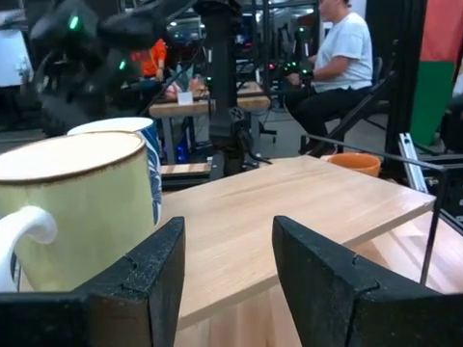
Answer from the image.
> The cream mug seen at (73, 206) sideways from the fingers: how far? No need to be exact. Reply in plain English.
About 7 centimeters to the left, I think.
> Determine if the end effector, advanced 10 centimeters along its pointing direction, would still be short of the cream mug seen at (73, 206). Answer yes or no.
no
